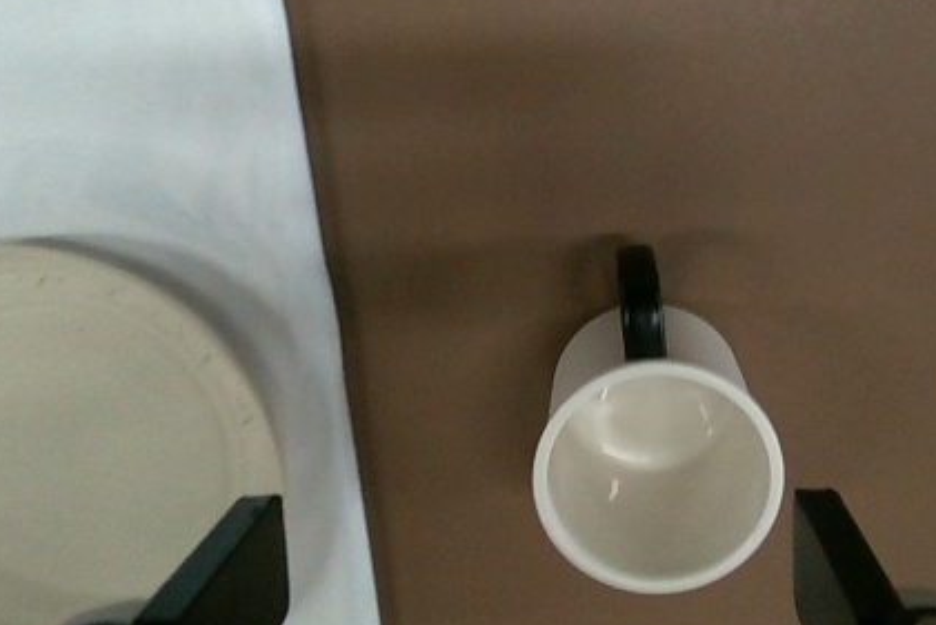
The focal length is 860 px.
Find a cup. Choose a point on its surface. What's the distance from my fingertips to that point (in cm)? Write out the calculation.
Where the fingertips would meet: at (540, 505), depth ~ 16.4 cm
Cup: at (659, 468), depth ~ 40.0 cm
Ahead = object depth - fingertip depth = 40.0 - 16.4 = 23.6 cm
Right of the fingertips ~ 4.0 cm
Down from the fingertips ~ 6.8 cm
Straight-line distance = sqrt(ahead**2 + right**2 + down**2) = sqrt(23.6**2 + 4.0**2 + 6.8**2) = 24.9 cm
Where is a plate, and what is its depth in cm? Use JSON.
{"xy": [74, 428], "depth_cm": 40.3}
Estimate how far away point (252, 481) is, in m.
0.406
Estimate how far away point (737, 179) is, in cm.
38.5
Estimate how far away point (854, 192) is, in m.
0.386
